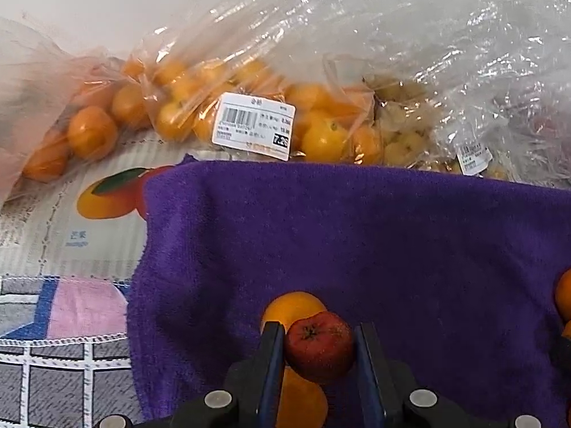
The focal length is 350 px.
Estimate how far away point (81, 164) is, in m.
0.21
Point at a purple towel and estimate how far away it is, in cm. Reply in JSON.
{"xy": [452, 263], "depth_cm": 20.8}
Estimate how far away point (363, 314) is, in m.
0.18
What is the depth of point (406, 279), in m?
0.20
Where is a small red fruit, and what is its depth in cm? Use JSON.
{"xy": [319, 350], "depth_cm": 10.5}
